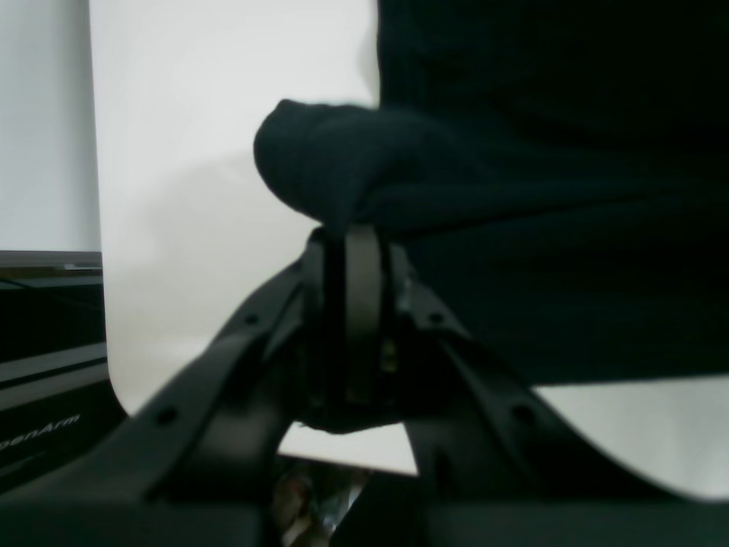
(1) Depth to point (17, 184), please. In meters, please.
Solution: 0.414 meters
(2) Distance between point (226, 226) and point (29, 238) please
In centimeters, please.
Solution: 32.5 centimeters
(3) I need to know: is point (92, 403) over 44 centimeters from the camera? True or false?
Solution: True
